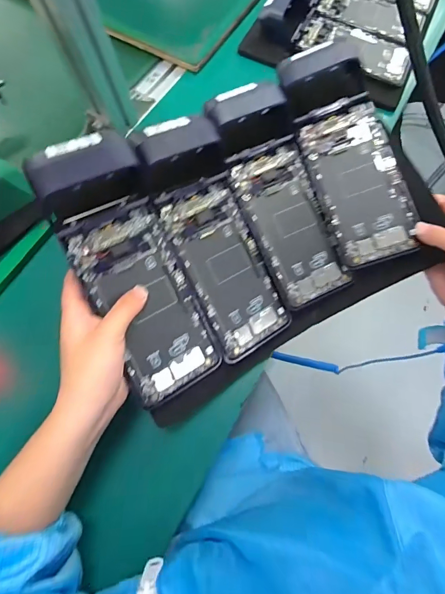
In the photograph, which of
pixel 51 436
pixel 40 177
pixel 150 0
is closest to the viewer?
pixel 40 177

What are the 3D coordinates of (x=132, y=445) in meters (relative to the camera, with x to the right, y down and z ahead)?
(-0.082, 0.131, 0.382)

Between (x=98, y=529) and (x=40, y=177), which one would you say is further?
(x=98, y=529)

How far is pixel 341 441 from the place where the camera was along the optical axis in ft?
3.689

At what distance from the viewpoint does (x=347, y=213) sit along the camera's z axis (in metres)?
0.346

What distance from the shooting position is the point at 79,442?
30.0 centimetres

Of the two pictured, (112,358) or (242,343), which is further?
(242,343)

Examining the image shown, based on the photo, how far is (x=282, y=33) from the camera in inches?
18.83

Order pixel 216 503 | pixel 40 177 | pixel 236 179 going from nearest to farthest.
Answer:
pixel 40 177, pixel 236 179, pixel 216 503

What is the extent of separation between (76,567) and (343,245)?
1.141 ft

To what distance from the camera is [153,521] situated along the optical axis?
373mm

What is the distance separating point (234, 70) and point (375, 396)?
0.902 metres

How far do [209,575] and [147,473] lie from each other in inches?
4.56

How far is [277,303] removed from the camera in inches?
14.41

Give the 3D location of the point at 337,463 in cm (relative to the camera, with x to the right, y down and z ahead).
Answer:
(33.2, 45.2, 113.1)

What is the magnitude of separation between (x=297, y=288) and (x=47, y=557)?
0.890 feet

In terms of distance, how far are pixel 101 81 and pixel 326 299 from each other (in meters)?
0.337

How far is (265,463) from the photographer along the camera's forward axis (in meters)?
0.520

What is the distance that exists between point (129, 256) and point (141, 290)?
30mm

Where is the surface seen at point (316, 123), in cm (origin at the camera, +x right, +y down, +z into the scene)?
(9.8, -18.2, 34.7)

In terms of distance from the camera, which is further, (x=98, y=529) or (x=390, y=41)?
(x=390, y=41)

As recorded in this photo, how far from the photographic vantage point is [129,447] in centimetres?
38.1

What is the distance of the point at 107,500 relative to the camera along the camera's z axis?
37.2cm
